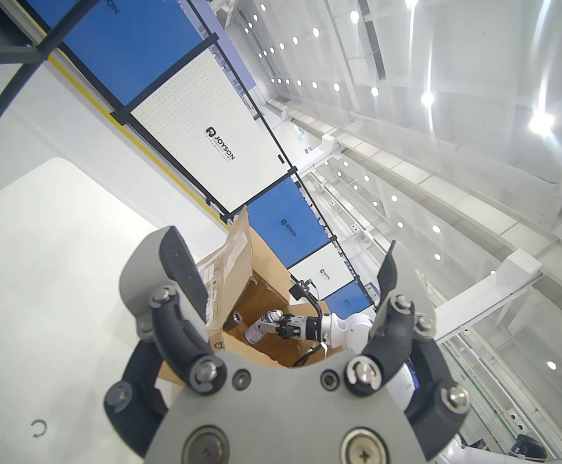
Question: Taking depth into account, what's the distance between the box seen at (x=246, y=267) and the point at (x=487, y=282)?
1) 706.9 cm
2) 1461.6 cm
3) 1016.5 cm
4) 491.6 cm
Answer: 1

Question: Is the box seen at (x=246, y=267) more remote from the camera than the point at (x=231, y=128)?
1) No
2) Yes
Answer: 1

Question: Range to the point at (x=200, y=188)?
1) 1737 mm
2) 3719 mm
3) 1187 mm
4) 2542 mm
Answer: 4

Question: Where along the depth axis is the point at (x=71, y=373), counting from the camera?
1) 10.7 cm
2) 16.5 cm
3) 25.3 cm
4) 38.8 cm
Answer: 3

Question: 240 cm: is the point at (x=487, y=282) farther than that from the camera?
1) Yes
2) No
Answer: 1

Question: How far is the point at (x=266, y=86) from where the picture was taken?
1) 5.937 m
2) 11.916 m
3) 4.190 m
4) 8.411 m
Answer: 4

